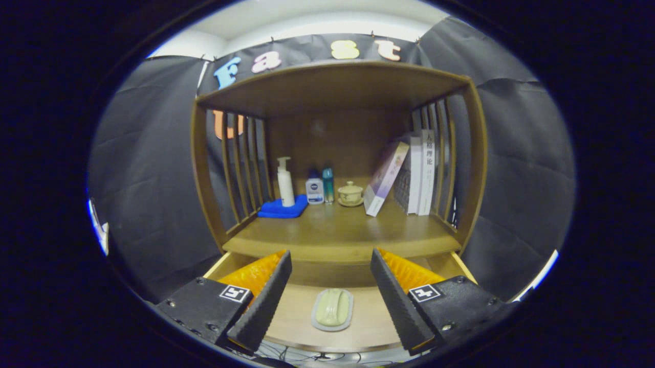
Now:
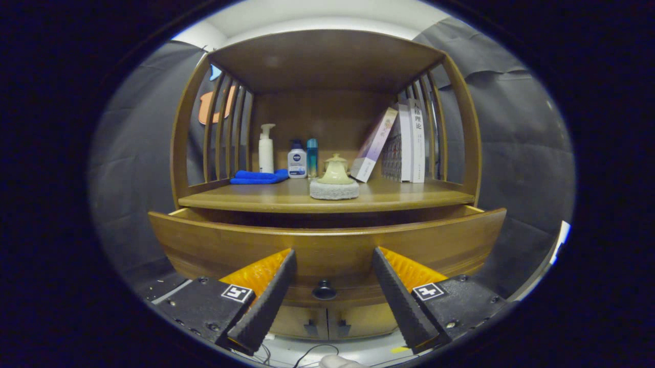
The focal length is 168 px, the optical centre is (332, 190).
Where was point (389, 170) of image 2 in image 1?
[399, 198]
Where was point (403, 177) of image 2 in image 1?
[410, 210]
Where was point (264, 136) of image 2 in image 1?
[281, 169]
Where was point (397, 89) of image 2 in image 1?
[412, 107]
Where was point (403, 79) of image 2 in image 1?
[418, 101]
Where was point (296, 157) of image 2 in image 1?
[313, 186]
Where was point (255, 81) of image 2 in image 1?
[264, 110]
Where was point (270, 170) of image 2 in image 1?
[291, 202]
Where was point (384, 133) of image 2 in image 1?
[394, 171]
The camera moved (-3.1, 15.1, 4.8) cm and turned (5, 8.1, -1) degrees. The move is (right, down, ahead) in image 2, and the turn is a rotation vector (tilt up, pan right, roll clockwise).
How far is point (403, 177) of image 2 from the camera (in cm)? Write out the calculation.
In image 1: (410, 210)
Lens distortion: too large to triangulate
Estimated depth ≈ 41.8 cm
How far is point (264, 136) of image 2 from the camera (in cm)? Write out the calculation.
In image 1: (281, 169)
Lens distortion: too large to triangulate
Estimated depth ≈ 46.4 cm
